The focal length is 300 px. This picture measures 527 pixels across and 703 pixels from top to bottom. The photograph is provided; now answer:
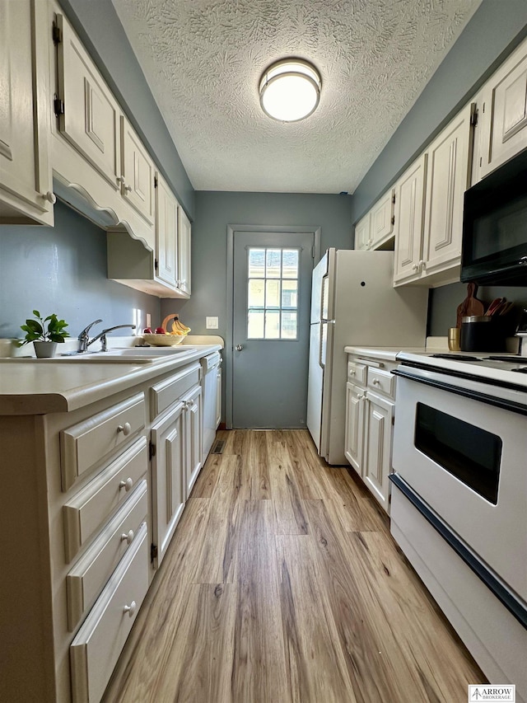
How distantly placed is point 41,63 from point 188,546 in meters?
1.87

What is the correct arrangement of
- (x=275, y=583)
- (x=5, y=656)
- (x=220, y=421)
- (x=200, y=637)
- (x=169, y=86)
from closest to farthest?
(x=5, y=656) < (x=200, y=637) < (x=275, y=583) < (x=169, y=86) < (x=220, y=421)

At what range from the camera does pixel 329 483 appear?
2066 millimetres

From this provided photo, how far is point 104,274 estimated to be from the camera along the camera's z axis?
1.88 metres

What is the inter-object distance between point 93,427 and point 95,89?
53.1 inches

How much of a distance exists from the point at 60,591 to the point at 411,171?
250 cm

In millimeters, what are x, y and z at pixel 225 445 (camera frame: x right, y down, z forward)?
(-345, 846, 2717)

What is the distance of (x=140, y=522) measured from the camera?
954 millimetres

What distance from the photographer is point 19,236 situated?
46.4 inches

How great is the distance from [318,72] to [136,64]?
95 centimetres

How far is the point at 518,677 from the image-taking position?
730 mm

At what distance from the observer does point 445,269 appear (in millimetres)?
1627

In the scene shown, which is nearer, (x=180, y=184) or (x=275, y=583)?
(x=275, y=583)

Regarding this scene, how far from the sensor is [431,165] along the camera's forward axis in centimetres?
172

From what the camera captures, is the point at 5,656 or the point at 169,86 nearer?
the point at 5,656

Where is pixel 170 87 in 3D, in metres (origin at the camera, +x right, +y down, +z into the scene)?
(-0.54, -1.53, 1.75)

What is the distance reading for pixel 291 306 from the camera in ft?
10.3

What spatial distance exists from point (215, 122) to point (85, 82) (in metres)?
1.12

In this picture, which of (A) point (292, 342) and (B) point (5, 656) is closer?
(B) point (5, 656)

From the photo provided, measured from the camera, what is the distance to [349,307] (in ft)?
7.43

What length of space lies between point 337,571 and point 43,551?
1.17 m

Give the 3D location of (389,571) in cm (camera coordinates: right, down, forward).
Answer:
(54, 94, 129)

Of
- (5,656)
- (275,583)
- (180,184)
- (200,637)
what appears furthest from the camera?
(180,184)
